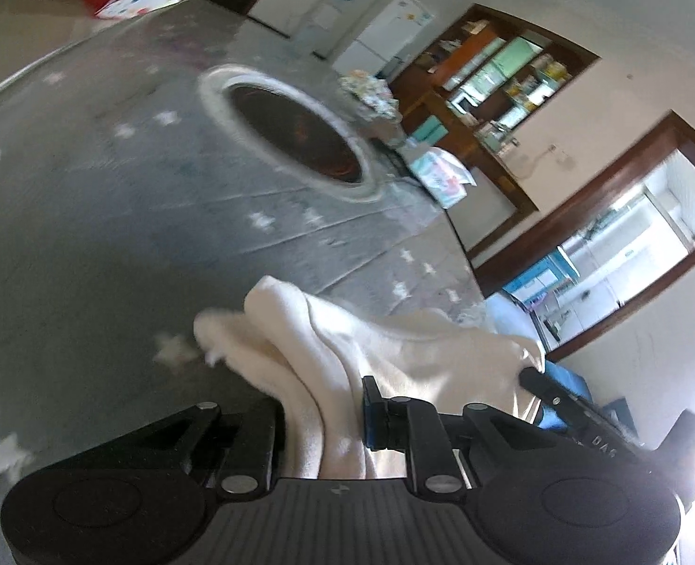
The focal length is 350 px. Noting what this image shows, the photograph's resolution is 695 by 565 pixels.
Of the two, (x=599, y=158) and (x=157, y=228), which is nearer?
(x=157, y=228)

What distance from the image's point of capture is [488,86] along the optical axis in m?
3.37

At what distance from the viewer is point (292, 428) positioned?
10.5cm

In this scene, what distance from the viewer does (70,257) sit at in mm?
154

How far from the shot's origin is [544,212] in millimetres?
1983

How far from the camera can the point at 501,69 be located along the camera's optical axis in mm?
3127

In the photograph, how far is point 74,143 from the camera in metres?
0.19

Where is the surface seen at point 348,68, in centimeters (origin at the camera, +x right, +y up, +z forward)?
(2.4, 243.2, 343.4)

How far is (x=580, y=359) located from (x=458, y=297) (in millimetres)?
1578

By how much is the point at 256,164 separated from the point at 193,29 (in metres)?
0.43

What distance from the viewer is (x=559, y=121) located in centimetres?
200.9

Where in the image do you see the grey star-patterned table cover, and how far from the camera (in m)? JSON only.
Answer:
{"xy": [81, 232], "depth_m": 0.167}

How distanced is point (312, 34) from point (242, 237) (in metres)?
4.22

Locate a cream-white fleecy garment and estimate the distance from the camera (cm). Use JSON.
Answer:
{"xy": [386, 341], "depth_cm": 20.3}

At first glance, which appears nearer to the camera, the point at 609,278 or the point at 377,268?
the point at 377,268

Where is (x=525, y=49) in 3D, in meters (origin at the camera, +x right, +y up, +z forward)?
(1.935, 2.575, 2.820)

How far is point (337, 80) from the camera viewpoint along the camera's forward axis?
825 millimetres

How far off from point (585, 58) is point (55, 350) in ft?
10.73

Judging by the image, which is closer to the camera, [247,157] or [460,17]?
[247,157]
